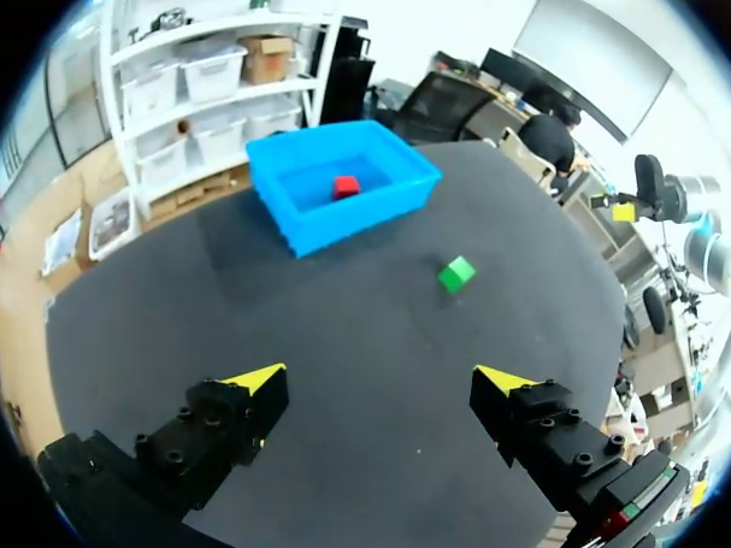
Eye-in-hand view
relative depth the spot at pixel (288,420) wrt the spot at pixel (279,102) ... -40.2in
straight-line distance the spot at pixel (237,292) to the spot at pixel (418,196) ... 10.6in
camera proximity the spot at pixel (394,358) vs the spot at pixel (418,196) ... the spot at pixel (394,358)
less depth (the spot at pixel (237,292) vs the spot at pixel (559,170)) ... the spot at pixel (237,292)
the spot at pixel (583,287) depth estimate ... 16.2in
